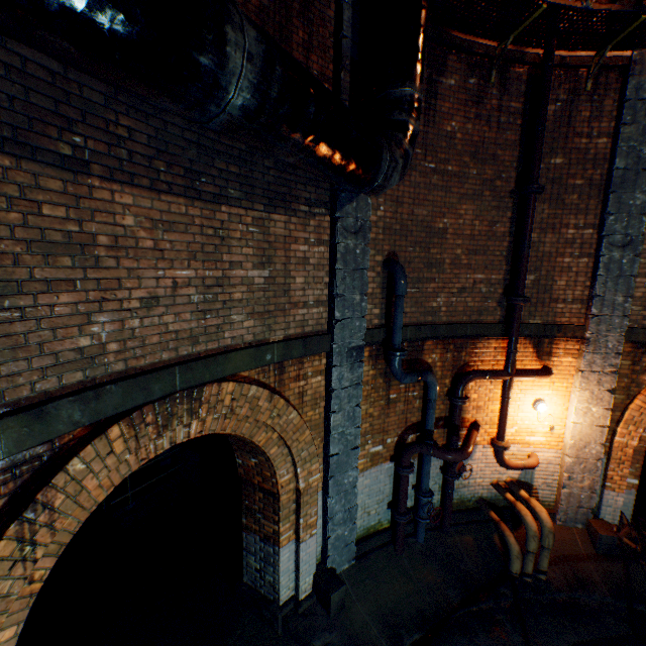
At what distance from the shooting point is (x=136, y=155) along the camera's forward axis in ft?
9.37

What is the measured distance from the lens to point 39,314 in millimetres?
2348

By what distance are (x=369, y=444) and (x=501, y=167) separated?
19.0 ft

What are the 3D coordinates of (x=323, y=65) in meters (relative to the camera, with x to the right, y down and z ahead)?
(0.01, -3.53, 4.42)

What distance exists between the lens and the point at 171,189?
316 centimetres

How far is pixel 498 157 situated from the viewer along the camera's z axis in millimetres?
6035

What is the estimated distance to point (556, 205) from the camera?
20.6 feet

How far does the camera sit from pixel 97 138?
102 inches

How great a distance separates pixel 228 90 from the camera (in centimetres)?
173

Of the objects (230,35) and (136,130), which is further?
(136,130)

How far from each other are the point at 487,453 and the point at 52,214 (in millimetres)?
8215

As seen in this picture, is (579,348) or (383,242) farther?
(579,348)

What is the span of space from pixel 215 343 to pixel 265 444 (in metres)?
1.81

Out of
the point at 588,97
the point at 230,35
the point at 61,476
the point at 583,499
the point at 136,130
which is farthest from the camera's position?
the point at 583,499

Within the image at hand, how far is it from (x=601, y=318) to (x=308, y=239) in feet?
19.9

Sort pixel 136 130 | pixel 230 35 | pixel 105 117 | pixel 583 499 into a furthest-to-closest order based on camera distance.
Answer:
pixel 583 499
pixel 136 130
pixel 105 117
pixel 230 35

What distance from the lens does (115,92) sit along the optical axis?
266cm

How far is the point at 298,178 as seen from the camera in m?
4.41

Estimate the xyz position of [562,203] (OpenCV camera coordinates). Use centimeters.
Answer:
(466, -232, 628)

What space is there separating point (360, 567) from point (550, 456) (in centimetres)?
475

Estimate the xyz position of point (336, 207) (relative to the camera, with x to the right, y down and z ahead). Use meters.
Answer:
(0.20, -1.68, 4.71)

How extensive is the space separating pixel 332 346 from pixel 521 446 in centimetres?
528

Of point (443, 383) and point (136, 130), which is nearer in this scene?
point (136, 130)
